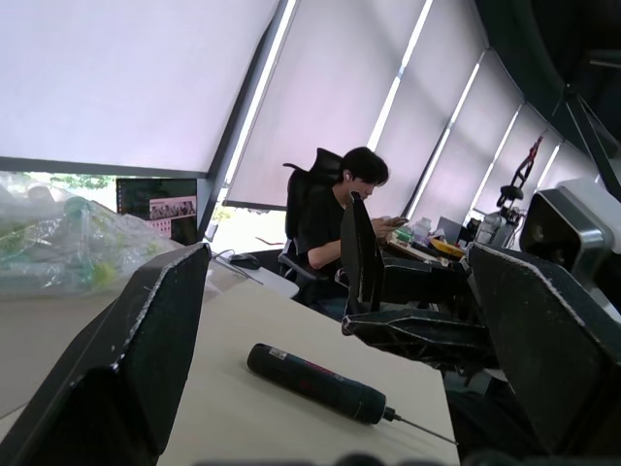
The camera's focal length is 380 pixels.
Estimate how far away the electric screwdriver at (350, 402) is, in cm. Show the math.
Actual span ≈ 4.0 cm
Opposite edges: (345, 414), (360, 382)
Span in pixels = √((360 - 345)² + (414 - 382)²) = 35 px
Distance from the camera = focal length × actual span / span in pixels = 380 × 4.0 / 35 = 43.4 cm
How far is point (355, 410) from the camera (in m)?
0.45
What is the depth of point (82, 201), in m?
0.54
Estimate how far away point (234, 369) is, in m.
0.46
